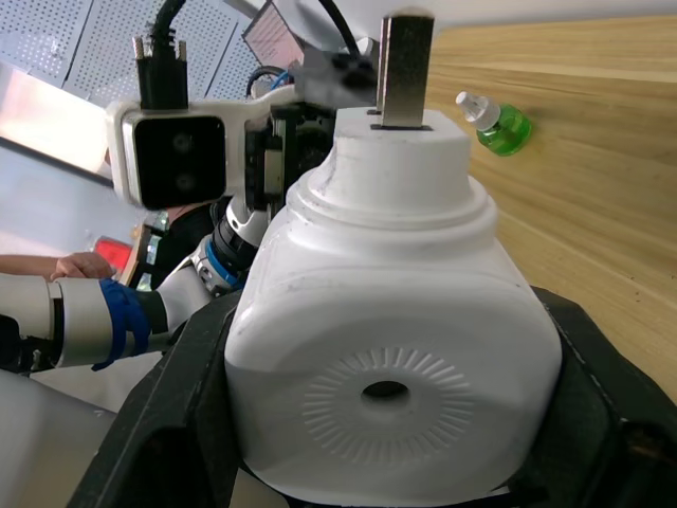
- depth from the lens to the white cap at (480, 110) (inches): 15
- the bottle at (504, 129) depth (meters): 0.39
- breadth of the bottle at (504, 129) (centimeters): 4
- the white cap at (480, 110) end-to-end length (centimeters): 4
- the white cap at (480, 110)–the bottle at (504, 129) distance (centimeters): 3
